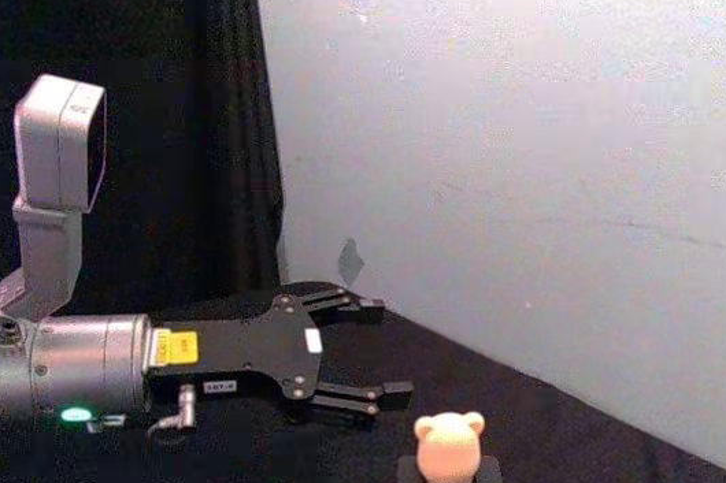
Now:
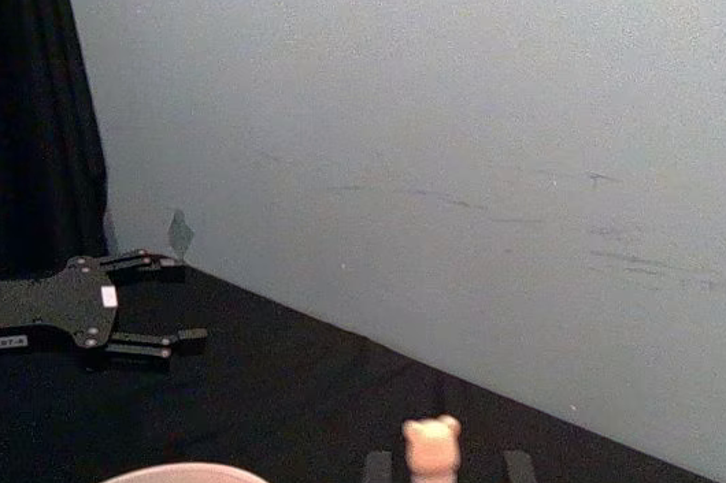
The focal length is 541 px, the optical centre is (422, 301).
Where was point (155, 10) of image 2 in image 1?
[342, 44]
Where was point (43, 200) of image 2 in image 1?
[228, 229]
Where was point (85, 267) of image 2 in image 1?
[289, 307]
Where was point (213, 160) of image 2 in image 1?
[390, 190]
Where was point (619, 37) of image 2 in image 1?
out of view
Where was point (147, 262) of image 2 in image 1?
[346, 301]
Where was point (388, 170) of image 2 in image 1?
[594, 201]
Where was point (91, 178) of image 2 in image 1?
[269, 208]
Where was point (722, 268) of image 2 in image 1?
out of view
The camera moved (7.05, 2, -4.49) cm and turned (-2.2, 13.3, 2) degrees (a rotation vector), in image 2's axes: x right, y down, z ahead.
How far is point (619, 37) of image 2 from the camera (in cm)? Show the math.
Same point in image 1: out of view, so can't triangulate
Depth by eye ≈ 38.6 cm
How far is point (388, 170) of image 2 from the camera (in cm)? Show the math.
Same point in image 1: (594, 201)
Lens distortion: small
Without the rotation = (594, 201) rotated by (2.2, -13.3, -2) degrees = (460, 181)
Disparity in x = 460 - 388 = 72 px
Pixels from centre = 460 - 422 = 38 px
Depth = (focal length · move right - pixels from centre · move ahead) / disparity = (541 · 7.05 - 38 · (-4.49)) / 72 = (3814.05 - (-170.62)) / 72 = 3984.67 / 72 = 55.3 cm
